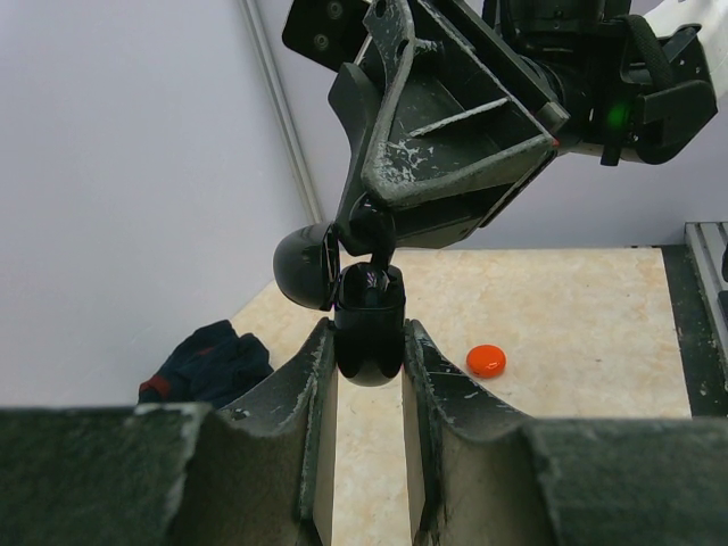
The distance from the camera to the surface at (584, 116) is 24.8 centimetres.
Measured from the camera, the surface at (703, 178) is 69.5 centimetres away.
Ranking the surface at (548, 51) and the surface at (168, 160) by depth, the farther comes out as the surface at (168, 160).
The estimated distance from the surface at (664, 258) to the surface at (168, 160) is 79.7 centimetres.
